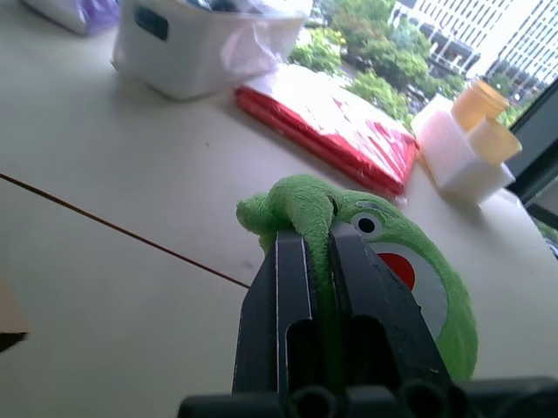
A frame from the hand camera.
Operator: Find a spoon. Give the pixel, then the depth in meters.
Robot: can't see any spoon
